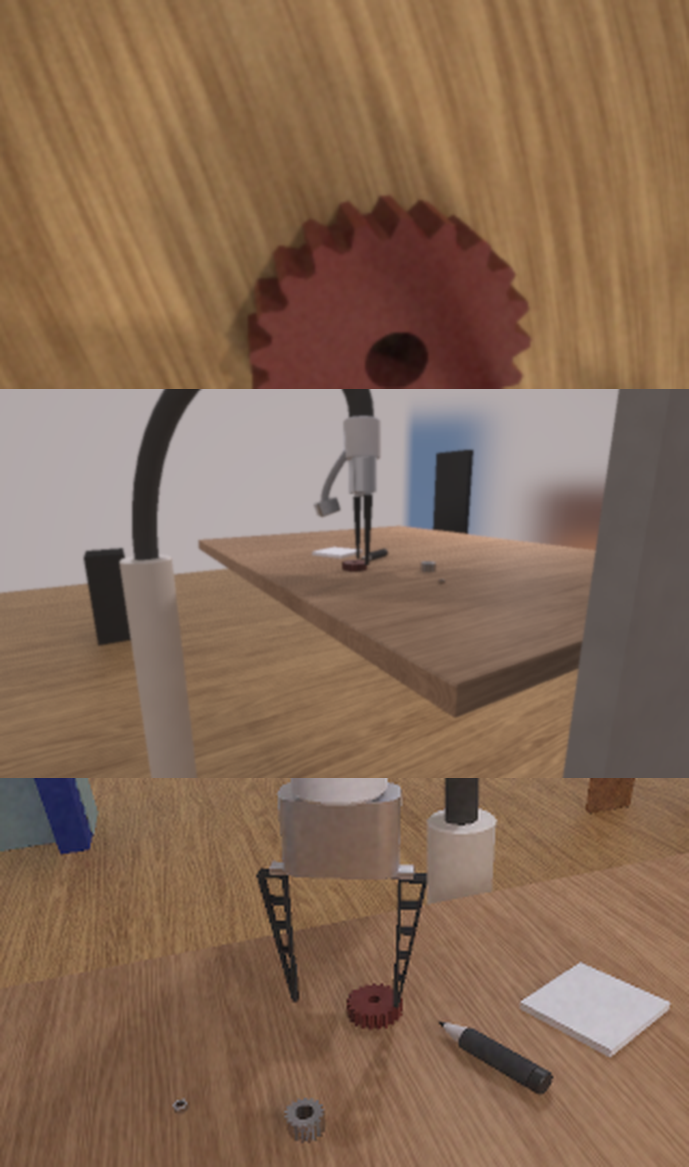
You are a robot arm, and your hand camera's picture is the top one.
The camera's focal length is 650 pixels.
[request] Guess how far the spot at (172, 177) is from the lens.
[reply] Roughly 10.2 centimeters.
[request] how far between the gear at (374, 303) and the spot at (36, 366)
[reply] Roughly 6.3 centimeters.
[request] Would the spot at (581, 342) be farther from the viewpoint than the gear at (374, 303)? True or false?
[reply] True.
[request] How far away from the viewer does the spot at (526, 218) sit?
[reply] Roughly 11.5 centimeters.
[request] Looking at this photo, what's the depth of the spot at (38, 140)?
[reply] Roughly 9.7 centimeters.
[request] From the camera, how far is the spot at (36, 366)?
[reply] Roughly 10.6 centimeters.
